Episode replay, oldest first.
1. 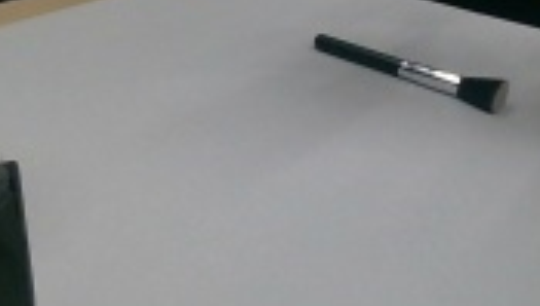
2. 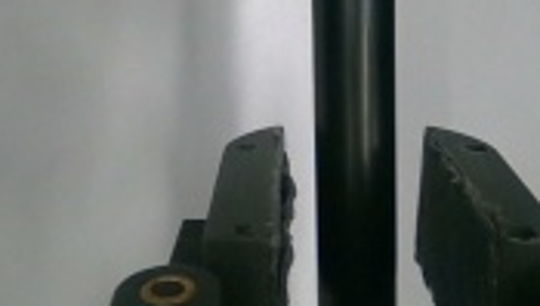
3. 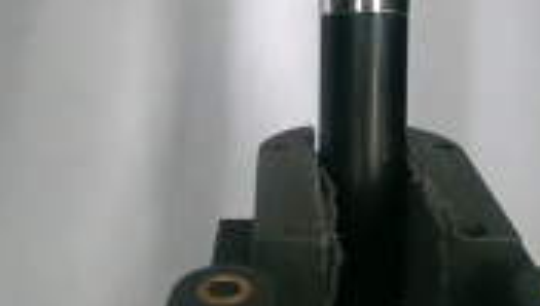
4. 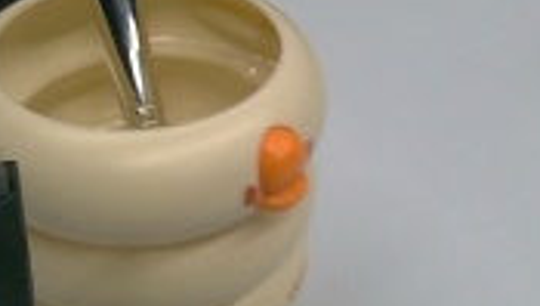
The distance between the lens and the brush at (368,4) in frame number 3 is 89 millimeters.
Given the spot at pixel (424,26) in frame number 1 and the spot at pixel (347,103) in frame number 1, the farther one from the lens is the spot at pixel (424,26) in frame number 1.
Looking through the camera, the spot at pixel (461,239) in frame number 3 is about 76 millimeters away.
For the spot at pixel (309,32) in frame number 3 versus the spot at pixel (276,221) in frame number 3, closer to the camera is the spot at pixel (276,221) in frame number 3.
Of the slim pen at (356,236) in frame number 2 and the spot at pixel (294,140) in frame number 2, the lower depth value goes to the slim pen at (356,236) in frame number 2.
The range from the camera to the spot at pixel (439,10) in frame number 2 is 172 millimeters.
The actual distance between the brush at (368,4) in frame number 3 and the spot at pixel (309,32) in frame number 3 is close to 79 millimeters.
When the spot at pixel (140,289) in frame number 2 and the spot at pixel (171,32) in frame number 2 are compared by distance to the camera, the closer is the spot at pixel (140,289) in frame number 2.
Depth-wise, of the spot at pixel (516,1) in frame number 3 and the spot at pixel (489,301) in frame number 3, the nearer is the spot at pixel (489,301) in frame number 3.
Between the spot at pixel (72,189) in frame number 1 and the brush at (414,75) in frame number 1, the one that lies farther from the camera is the brush at (414,75) in frame number 1.
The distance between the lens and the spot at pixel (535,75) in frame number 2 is 170 millimeters.
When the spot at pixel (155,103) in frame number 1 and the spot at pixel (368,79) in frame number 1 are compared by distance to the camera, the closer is the spot at pixel (155,103) in frame number 1.
